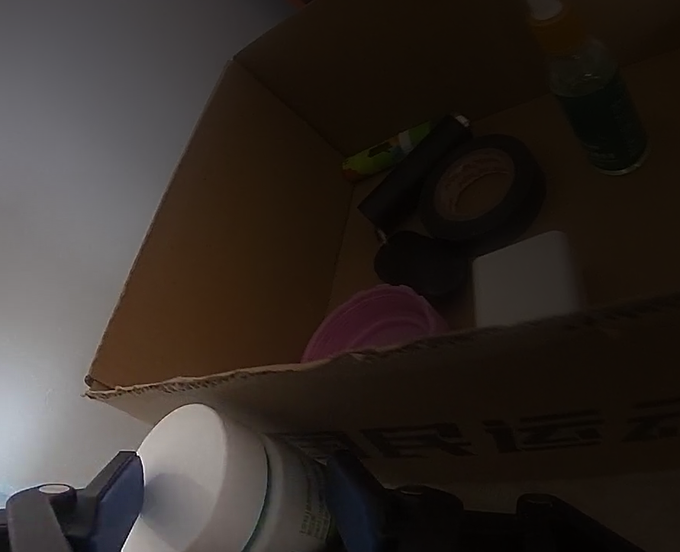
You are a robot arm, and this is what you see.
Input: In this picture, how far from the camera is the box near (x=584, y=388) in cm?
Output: 11.5 cm
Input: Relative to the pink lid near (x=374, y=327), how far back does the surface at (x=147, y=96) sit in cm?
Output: 75.2 cm
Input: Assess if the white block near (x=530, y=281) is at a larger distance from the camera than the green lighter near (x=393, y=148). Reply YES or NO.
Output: NO
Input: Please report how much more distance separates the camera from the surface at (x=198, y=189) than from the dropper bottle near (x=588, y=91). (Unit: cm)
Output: 5.8 cm
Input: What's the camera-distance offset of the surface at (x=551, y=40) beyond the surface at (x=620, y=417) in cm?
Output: 7.2 cm
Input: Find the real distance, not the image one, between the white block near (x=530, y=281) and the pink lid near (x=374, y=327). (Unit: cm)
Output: 8.2 cm
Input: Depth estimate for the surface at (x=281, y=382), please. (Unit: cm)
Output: 13.7 cm
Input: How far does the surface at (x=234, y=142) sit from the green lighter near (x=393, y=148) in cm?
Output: 9.7 cm
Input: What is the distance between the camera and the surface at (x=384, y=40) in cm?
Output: 28.5 cm
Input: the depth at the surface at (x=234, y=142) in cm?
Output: 29.0 cm
